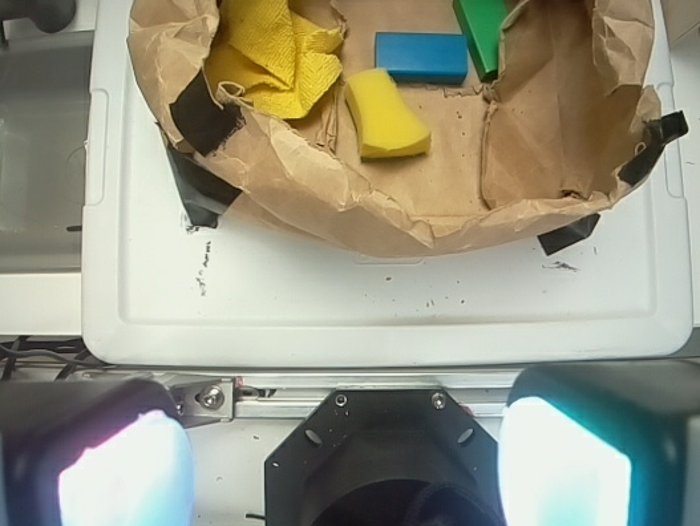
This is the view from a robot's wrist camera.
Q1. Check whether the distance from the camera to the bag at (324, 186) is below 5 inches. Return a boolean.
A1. false

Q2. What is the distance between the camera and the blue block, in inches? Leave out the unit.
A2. 11.1

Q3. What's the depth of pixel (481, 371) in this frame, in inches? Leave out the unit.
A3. 11.2

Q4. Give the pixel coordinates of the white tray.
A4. (389, 312)

